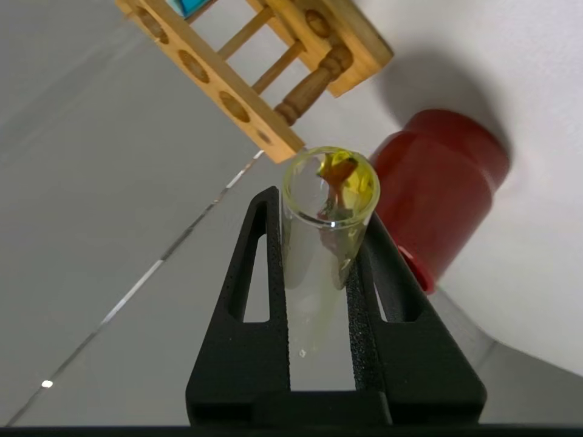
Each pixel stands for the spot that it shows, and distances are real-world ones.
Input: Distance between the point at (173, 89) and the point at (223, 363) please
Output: Going straight from the point at (173, 89) to the point at (223, 363) covers 384 millimeters.
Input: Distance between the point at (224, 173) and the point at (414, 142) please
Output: Going straight from the point at (224, 173) to the point at (414, 142) covers 242 millimeters.
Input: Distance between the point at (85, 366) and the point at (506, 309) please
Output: Going straight from the point at (85, 366) to the point at (506, 309) covers 447 millimeters.
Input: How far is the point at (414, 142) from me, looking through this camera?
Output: The point at (414, 142) has a depth from the camera of 232 millimeters.
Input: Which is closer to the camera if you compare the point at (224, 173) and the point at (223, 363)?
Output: Depth-wise, of the point at (224, 173) and the point at (223, 363), the nearer is the point at (223, 363).
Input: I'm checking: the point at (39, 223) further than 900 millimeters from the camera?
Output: No.
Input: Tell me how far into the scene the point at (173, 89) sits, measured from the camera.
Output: The distance between the camera and the point at (173, 89) comes out to 403 millimeters.
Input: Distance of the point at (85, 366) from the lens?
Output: Measured from the camera, the point at (85, 366) is 395 millimeters away.
